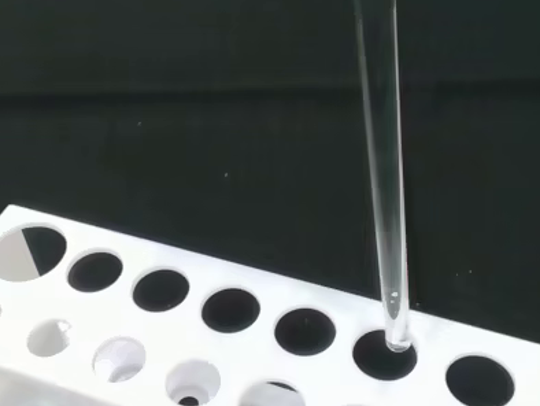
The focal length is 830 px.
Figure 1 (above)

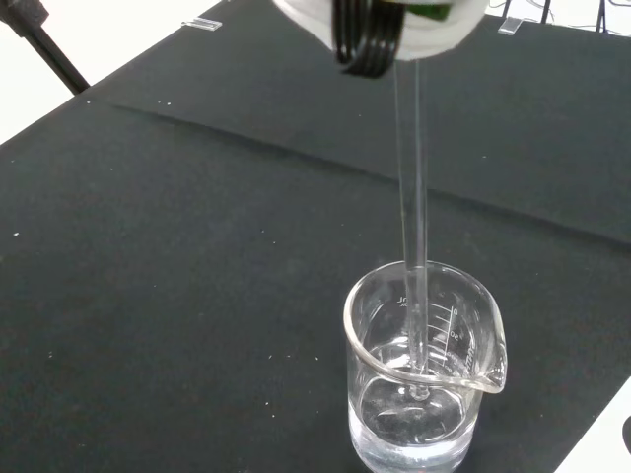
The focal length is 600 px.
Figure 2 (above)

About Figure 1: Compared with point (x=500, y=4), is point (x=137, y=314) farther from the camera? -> No
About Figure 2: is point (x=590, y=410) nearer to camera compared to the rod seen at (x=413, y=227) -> Yes
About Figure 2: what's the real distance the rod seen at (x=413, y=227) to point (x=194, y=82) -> 30.0 cm
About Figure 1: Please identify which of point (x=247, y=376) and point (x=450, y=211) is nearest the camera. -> Point (x=247, y=376)
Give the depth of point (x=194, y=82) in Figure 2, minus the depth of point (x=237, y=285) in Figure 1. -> 30.0 cm
